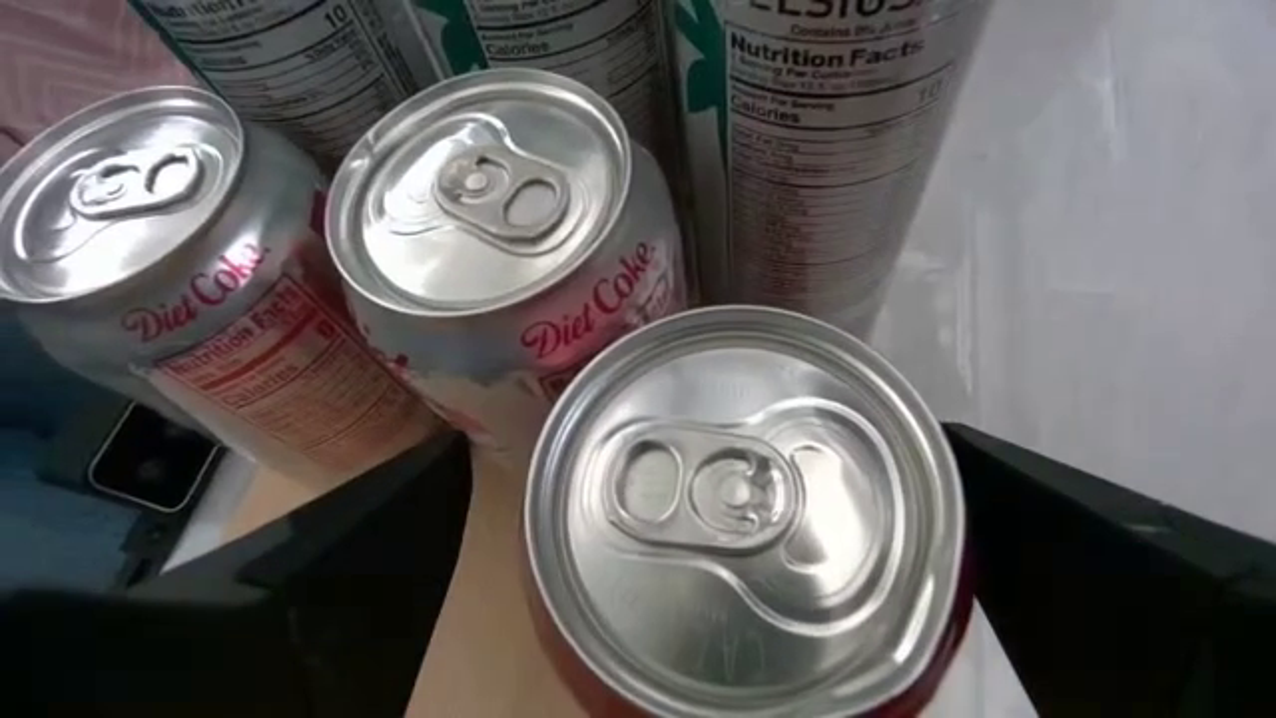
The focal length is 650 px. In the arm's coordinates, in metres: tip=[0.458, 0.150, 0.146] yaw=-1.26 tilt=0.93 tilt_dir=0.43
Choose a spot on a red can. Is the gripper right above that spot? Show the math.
Red can: pixel (748, 523)
Spot straight below the gripper: (696, 469)
Gap right in the picture ~ 0.007 m
Gap up in the picture ~ -0.016 m
Picture right, in the arm's axes = (cos(yaw), sin(yaw)) = (cos(-1.26), sin(-1.26)) = (0.306, -0.952)
Picture up, in the arm's axes = (-sin(yaw), cos(yaw)) = (0.952, 0.306)
Move = gap right * picture right + gap up * picture up = 0.007 * (0.306, -0.952) + (-0.016) * (0.952, 0.306) = (-0.013, -0.012) m
Goal = tip + move = (0.458, 0.150) + (-0.013, -0.012) = (0.445, 0.138) m
Distance to move = sqrt((-0.013)**2 + (-0.012)**2) = 0.018 m
Lined up (within 0.02 m)? 0.018 < 0.02, so yes
